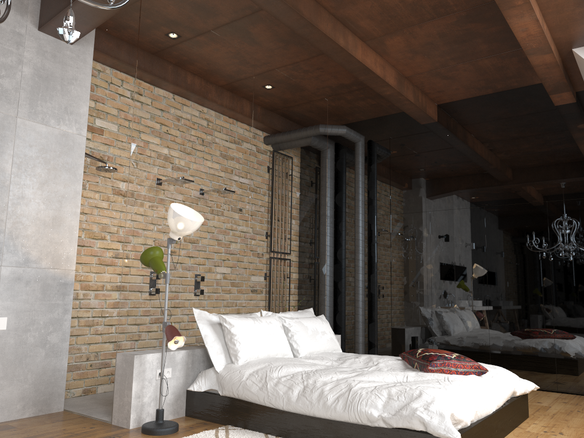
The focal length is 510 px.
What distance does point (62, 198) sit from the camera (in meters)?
4.09

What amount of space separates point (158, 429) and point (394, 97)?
4.13 m

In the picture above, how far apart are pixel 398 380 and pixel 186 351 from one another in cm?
163

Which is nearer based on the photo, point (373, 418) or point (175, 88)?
point (373, 418)

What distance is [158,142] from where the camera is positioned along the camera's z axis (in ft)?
13.5

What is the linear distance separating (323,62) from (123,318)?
327cm

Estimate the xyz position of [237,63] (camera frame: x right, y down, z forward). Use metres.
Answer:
(-0.54, -1.53, 4.99)

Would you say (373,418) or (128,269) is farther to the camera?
(128,269)

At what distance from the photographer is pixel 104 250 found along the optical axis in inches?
191

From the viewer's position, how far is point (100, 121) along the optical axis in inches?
193

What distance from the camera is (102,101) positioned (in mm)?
4937

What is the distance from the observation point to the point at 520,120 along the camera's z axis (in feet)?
19.0

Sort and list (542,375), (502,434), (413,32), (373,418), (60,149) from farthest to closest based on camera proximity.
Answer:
(542,375), (413,32), (60,149), (502,434), (373,418)

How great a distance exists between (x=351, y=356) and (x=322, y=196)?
7.22 feet

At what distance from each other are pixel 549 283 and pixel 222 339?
3.60 metres

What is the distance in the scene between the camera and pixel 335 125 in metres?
6.43

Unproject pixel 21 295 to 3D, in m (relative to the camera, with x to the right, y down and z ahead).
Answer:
(-2.02, 0.57, 3.78)

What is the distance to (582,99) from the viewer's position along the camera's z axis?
5.45m

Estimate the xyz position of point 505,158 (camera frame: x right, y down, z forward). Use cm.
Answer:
(246, -70, 585)

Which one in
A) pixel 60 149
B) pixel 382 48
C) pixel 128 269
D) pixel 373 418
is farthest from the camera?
pixel 382 48

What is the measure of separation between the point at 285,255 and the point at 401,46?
2.41 m

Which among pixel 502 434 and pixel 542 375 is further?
pixel 542 375

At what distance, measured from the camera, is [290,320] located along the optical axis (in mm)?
4596
